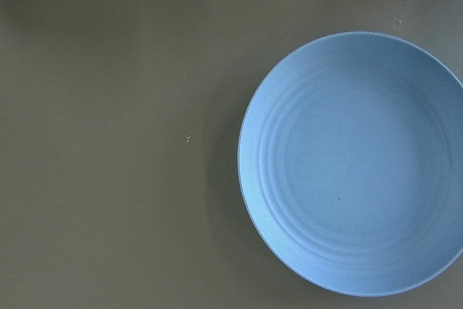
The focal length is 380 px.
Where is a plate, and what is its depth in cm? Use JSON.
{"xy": [364, 163], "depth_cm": 34.9}
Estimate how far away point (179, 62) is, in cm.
33.9
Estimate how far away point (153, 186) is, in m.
0.326
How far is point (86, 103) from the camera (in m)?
0.325
